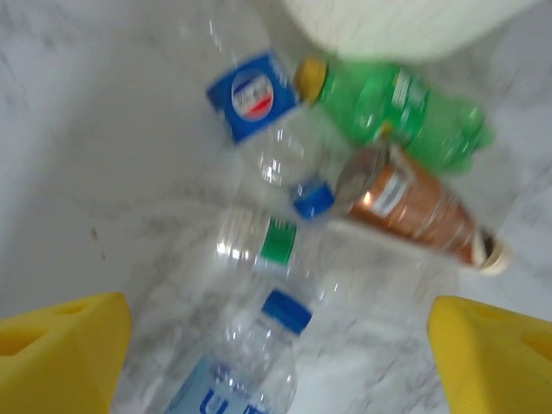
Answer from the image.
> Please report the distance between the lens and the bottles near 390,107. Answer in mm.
240
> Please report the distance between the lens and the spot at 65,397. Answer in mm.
69
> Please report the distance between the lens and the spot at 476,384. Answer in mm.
74
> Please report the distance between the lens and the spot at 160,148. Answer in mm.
248
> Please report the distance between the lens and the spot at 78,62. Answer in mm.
239
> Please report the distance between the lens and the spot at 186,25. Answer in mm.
263
